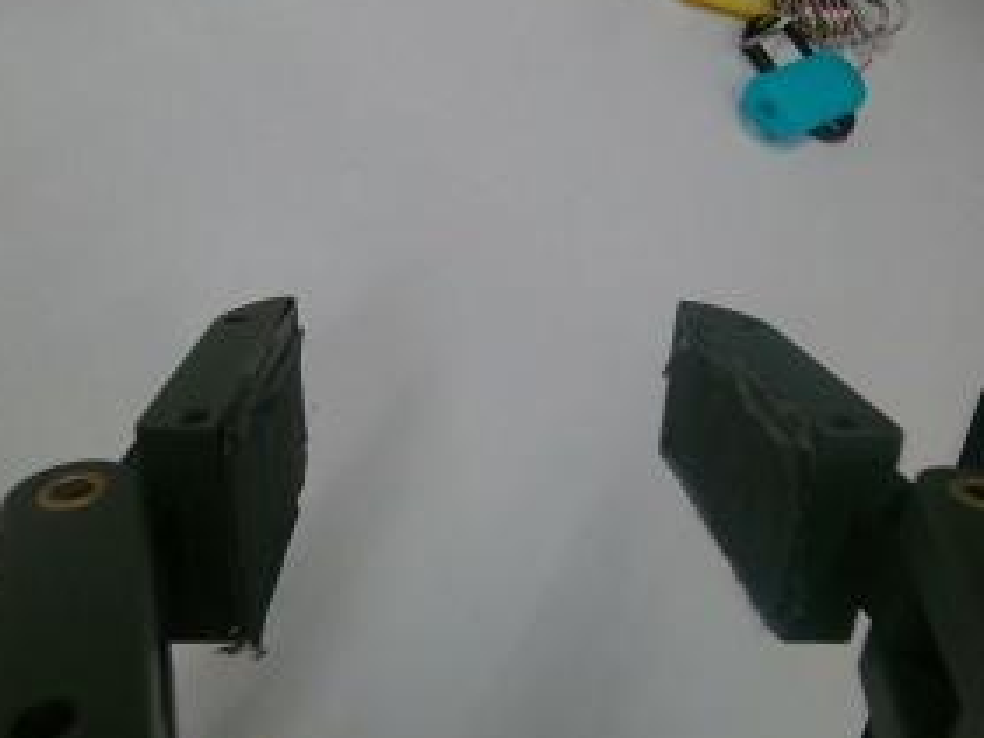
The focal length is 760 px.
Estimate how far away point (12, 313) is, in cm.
15.2
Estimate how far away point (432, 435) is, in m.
0.165
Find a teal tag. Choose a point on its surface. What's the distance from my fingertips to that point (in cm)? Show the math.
Where the fingertips would meet: at (471, 338), depth ≈ 10.8 cm
Teal tag: at (803, 96), depth ≈ 22.1 cm
Forward = object depth - fingertip depth = 22.1 - 10.8 = 11.3 cm
Right of the fingertips ≈ 10.2 cm
Down from the fingertips ≈ -7.6 cm
Total distance = sqrt(forward^2 + right^2 + down^2) = sqrt(11.3^2 + 10.2^2 + (-7.6)^2) = 17.0 cm
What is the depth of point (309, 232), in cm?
17.5
